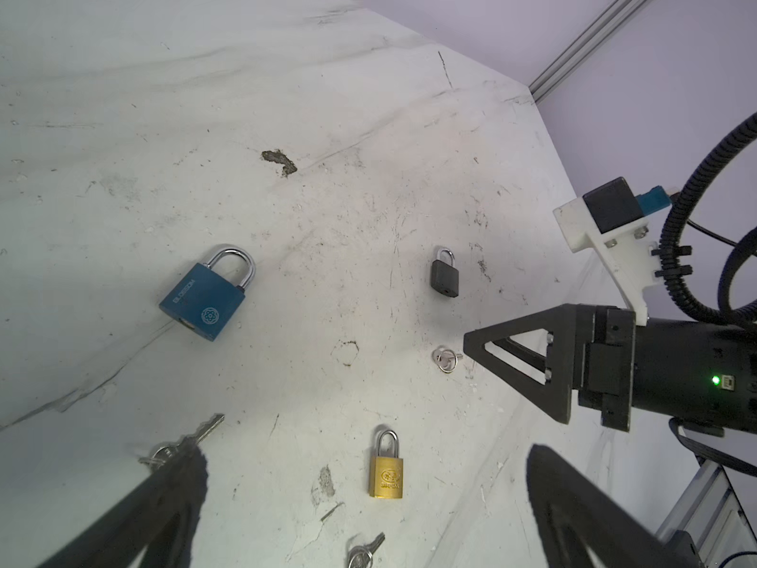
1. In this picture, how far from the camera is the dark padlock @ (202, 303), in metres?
Looks like 0.205 metres.
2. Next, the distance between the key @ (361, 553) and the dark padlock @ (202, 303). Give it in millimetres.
Approximately 186 millimetres.
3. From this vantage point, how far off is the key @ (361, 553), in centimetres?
The depth is 21.3 centimetres.
